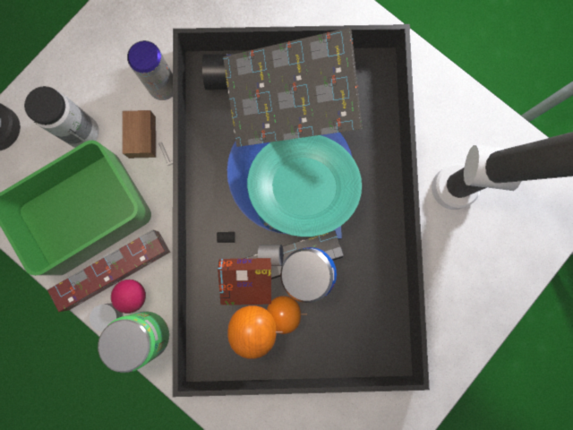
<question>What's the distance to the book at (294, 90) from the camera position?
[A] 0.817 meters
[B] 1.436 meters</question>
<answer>A</answer>
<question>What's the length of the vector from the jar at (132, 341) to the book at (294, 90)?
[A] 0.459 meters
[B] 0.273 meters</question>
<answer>A</answer>
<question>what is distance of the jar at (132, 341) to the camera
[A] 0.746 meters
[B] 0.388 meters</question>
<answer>A</answer>
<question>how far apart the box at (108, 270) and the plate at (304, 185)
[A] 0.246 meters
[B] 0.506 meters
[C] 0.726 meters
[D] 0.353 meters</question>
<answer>D</answer>
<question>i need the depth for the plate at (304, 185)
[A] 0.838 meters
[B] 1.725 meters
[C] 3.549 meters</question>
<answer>A</answer>
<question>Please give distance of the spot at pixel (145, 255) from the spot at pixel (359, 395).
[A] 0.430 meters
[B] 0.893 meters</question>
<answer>A</answer>
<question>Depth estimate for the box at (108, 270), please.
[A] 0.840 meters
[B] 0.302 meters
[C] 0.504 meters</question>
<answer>A</answer>
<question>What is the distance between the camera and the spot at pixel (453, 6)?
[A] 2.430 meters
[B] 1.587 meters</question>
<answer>B</answer>
